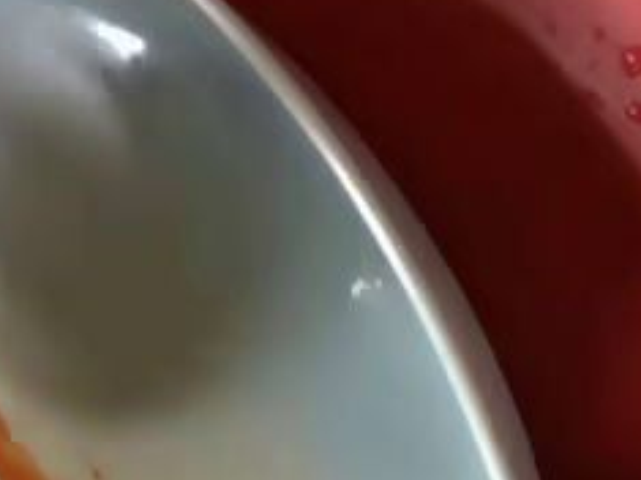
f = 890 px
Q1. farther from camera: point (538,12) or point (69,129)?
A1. Point (69,129)

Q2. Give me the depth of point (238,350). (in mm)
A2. 102 millimeters

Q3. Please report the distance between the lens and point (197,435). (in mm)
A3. 108 millimeters

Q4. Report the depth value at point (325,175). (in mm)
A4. 89 millimeters

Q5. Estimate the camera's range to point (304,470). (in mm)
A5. 99 millimeters

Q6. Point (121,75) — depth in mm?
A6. 104 millimeters

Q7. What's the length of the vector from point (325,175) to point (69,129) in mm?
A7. 36 millimeters

